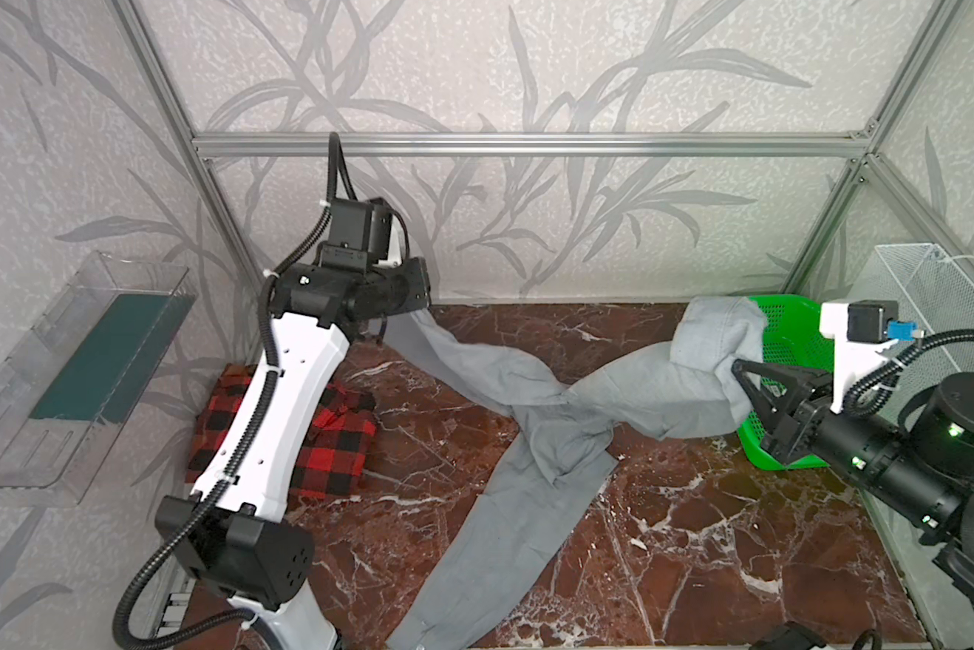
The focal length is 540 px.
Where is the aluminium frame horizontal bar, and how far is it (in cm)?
(202, 142), 96.4 cm
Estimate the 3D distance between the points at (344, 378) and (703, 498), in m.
0.723
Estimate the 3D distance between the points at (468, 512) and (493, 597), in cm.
14.5
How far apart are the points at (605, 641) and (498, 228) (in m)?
0.786
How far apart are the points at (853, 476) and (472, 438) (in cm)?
68.4
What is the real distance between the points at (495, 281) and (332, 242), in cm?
70.1
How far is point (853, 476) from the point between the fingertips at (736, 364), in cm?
14.5
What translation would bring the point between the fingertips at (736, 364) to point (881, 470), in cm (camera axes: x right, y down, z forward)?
6.2, 8.1, -12.2
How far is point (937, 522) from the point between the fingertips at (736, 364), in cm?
20.4
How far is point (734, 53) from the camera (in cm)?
87.8
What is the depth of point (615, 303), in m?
1.254
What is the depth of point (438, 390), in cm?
109.7
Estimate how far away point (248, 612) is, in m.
0.521
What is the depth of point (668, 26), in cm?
84.9
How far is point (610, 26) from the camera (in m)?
0.849
